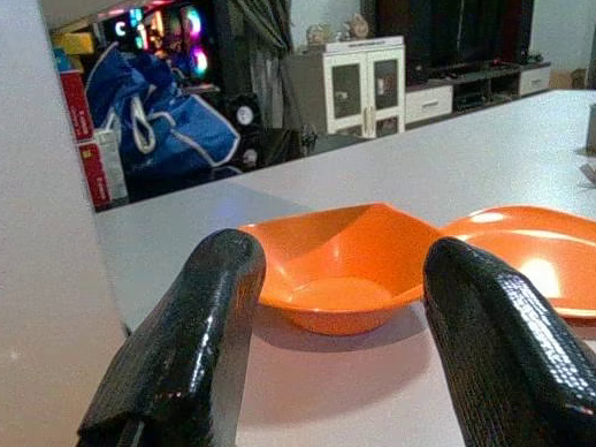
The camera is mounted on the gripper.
Input: Compute the norm of the vector from the point at (20, 33) to the orange plate at (559, 257).
A. 90.8cm
B. 21.9cm
C. 44.5cm
D. 185.0cm
Output: C
Input: how far is the orange bowl at (338, 265) from the blue bag at (162, 124) in real life
A. 218.7cm
B. 137.6cm
C. 86.5cm
D. 54.4cm
Output: D
Input: For this image, determine the depth of the orange plate at (559, 257).
A. 61.7cm
B. 43.3cm
Output: B
Input: Distance of the blue bag at (162, 124) from the lens?
A. 147.6cm
B. 85.1cm
Output: B
Input: How far off is the orange bowl at (338, 265) from whoever took this picture?
A. 85.1cm
B. 43.9cm
Output: B
Input: From the point at (545, 323), how far is the point at (346, 446)?
A. 13.4cm
B. 40.2cm
C. 23.2cm
D. 7.8cm
Output: C
Input: Depth-wise, which is further back, the point at (491, 211) or the point at (44, 142)?
A. the point at (44, 142)
B. the point at (491, 211)
Output: B
